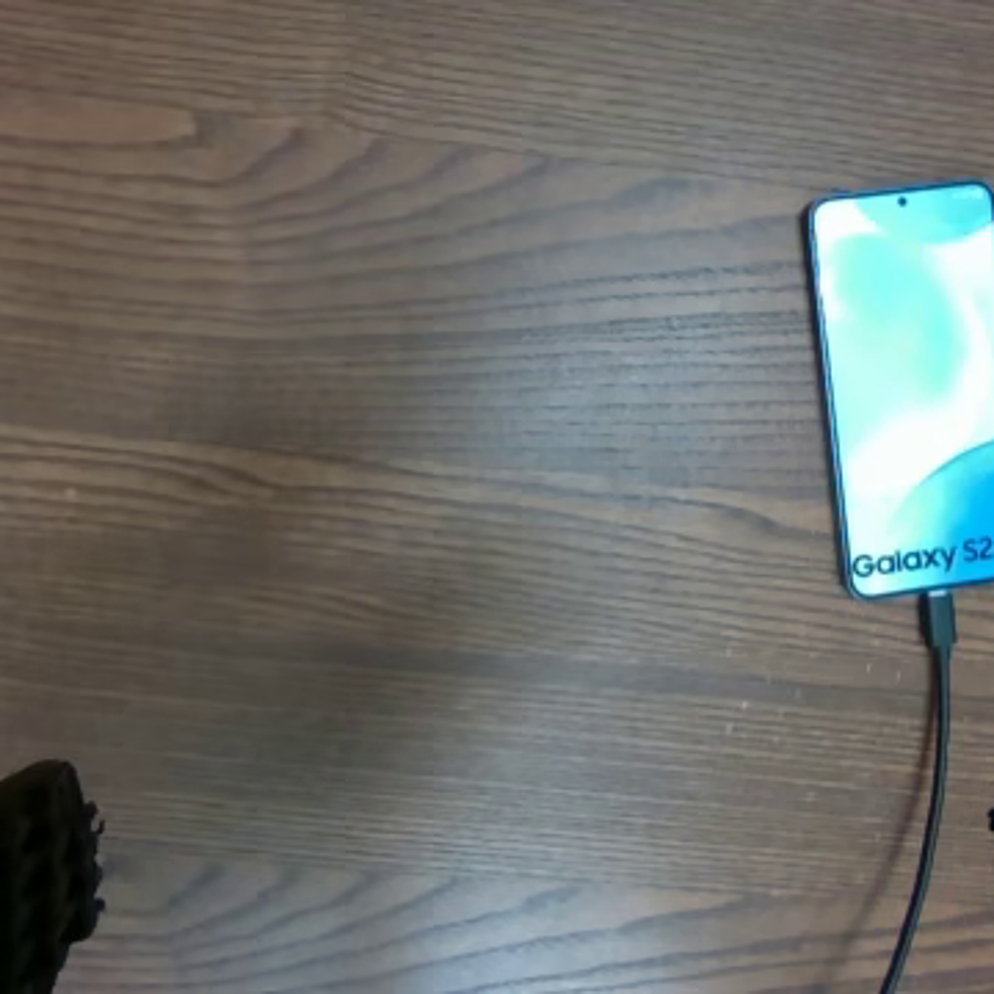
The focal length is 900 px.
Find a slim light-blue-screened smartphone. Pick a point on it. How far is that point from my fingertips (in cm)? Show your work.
Where the fingertips would meet: pixel (514, 816), depth ≈ 9.5 cm
Slim light-blue-screened smartphone: pixel (904, 244), depth ≈ 34.4 cm
Ahead = object depth - fingertip depth = 34.4 - 9.5 = 24.9 cm
Right of the fingertips ≈ 14.8 cm
Down from the fingertips ≈ -13.2 cm
Straight-line distance = √(ahead² + right² + down²) = √(24.9² + 14.8² + (-13.2)²) = 31.8 cm
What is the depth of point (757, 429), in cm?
35.3
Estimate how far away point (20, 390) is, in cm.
33.2
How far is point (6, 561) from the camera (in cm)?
33.6
